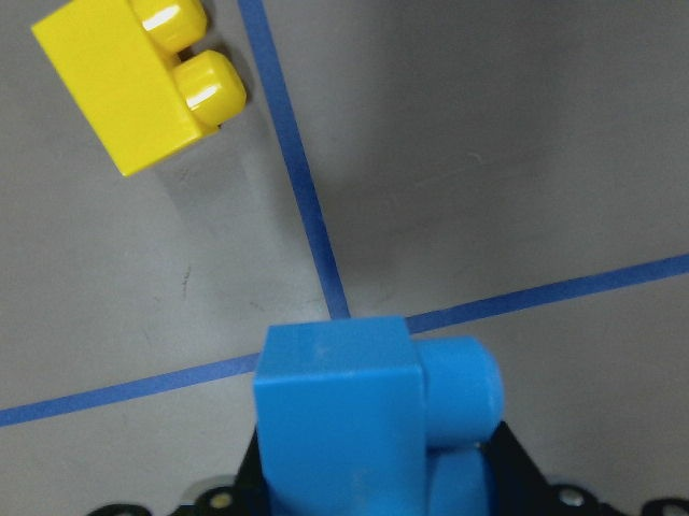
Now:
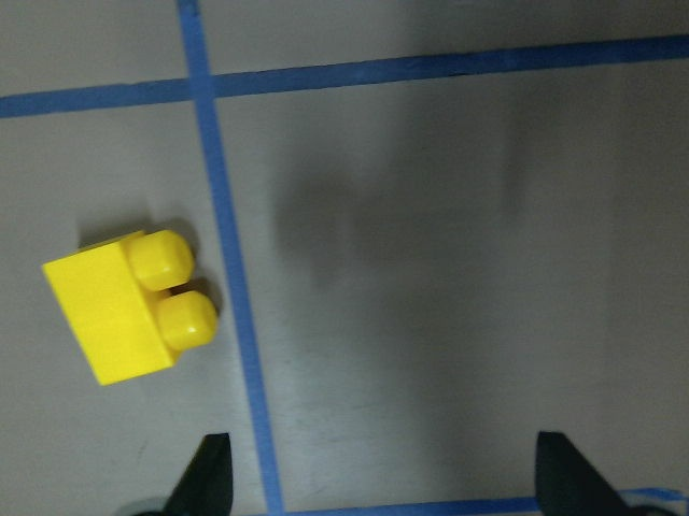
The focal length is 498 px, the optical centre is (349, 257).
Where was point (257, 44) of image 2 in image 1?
out of view
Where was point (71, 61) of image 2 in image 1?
out of view
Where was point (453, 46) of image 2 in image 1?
out of view
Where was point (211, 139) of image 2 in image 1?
out of view
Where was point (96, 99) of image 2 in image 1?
out of view
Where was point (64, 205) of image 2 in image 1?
out of view
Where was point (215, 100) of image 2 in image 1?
out of view
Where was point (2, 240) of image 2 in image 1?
out of view
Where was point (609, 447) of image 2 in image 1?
[625, 196]
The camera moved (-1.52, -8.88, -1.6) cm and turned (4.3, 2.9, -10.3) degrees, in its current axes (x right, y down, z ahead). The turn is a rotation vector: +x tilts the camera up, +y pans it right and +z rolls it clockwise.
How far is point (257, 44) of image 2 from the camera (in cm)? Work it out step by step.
Same point in image 1: out of view, so can't triangulate
Estimated depth ≈ 21.5 cm
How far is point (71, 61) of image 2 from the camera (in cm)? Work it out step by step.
Same point in image 1: out of view, so can't triangulate
Estimated depth ≈ 21.6 cm
